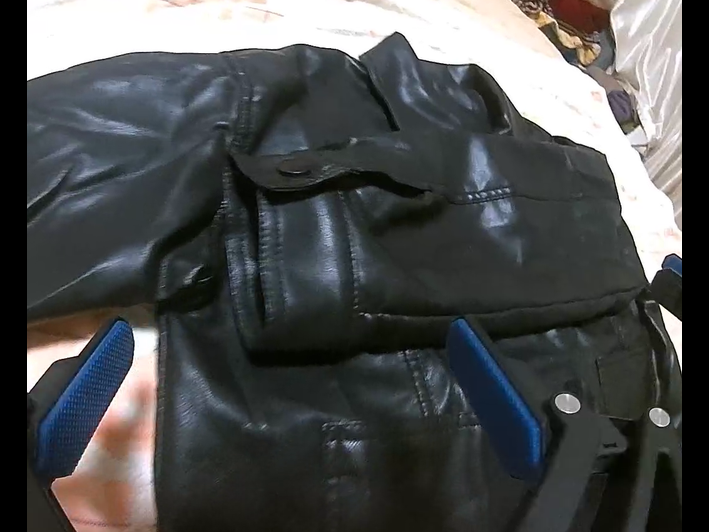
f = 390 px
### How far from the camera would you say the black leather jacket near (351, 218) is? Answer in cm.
17.7 centimetres

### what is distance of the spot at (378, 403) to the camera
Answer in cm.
16.6 centimetres

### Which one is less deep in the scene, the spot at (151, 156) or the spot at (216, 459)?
the spot at (216, 459)

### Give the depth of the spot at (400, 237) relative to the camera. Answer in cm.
19.0 centimetres

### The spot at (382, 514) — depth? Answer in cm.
14.0 centimetres

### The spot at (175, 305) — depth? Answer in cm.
14.4 centimetres

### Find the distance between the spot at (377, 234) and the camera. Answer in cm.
18.4 centimetres

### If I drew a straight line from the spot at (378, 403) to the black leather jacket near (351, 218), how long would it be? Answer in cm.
8.6 centimetres

